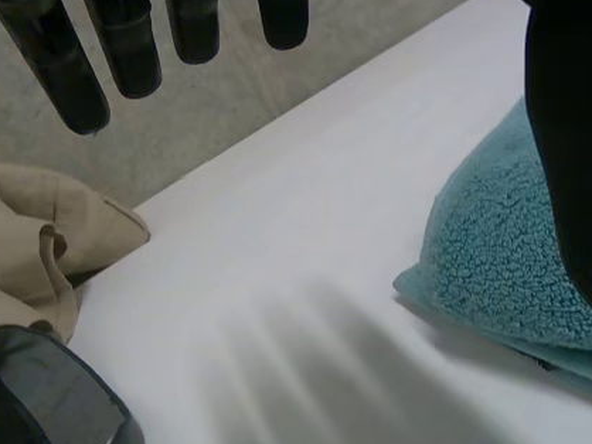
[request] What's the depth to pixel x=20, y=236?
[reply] About 42.5 centimeters.
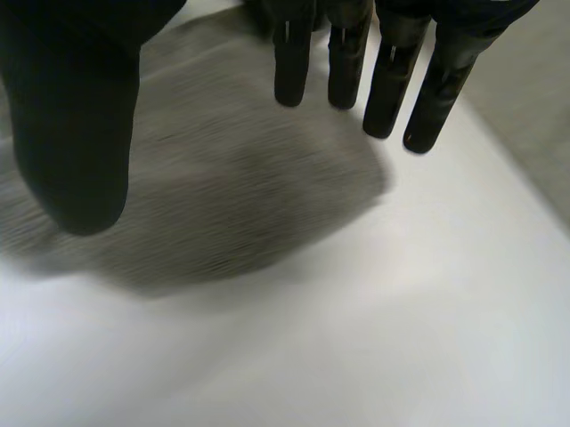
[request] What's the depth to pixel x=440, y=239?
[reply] About 38.2 centimeters.
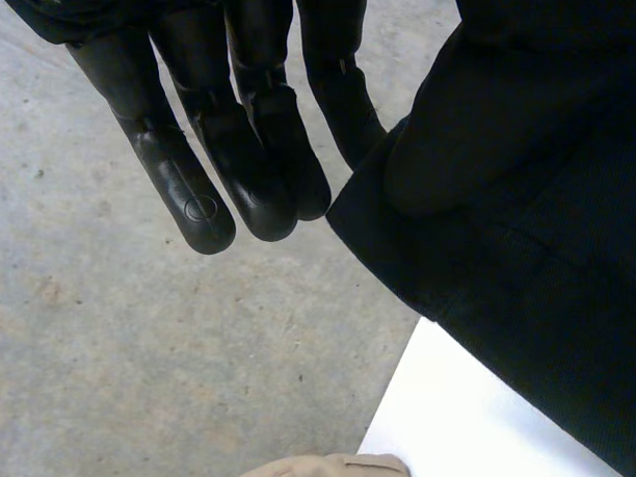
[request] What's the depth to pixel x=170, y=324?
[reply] About 47.9 centimeters.
